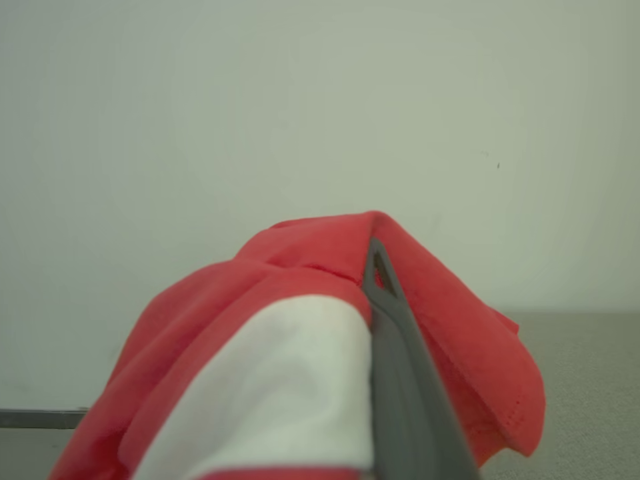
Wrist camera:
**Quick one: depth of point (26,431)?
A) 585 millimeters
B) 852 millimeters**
A

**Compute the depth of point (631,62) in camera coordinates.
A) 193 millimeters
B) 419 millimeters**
B

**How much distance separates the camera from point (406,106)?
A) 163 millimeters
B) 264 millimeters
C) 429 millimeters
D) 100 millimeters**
C

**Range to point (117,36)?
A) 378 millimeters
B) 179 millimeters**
A

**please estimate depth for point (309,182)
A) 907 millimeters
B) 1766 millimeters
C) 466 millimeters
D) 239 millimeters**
C

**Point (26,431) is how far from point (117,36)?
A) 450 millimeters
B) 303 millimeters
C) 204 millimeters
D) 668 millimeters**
D

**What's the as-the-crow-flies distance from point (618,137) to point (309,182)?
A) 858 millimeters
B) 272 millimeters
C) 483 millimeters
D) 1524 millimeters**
C

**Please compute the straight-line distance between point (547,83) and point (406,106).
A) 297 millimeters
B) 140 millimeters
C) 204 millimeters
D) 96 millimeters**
C

